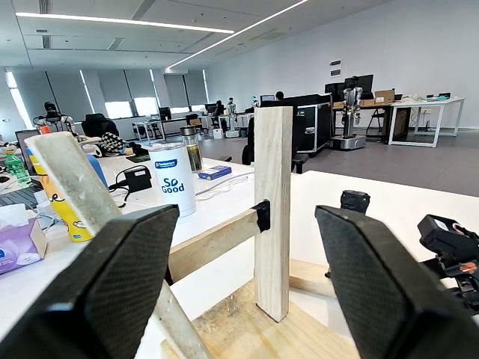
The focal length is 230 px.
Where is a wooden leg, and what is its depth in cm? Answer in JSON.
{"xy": [273, 121], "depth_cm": 21.3}
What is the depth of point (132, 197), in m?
0.734
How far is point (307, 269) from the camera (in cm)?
32.3
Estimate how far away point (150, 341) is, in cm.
25.5
